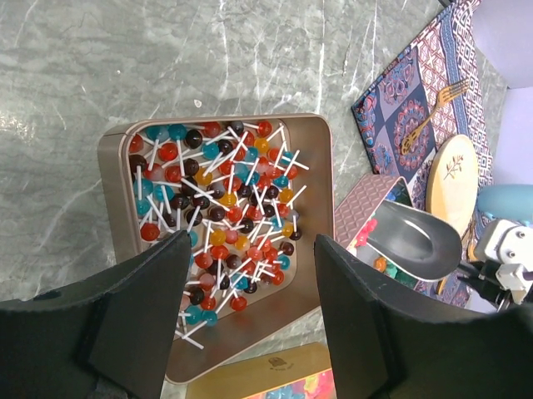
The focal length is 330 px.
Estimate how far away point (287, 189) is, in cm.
33.3
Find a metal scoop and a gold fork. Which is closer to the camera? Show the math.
Metal scoop: pixel (413, 238), depth ≈ 44.6 cm
Gold fork: pixel (454, 91), depth ≈ 56.9 cm
Depths: 44.6 < 56.9
Closer to the camera: metal scoop
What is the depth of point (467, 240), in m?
0.704
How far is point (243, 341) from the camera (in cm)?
27.3
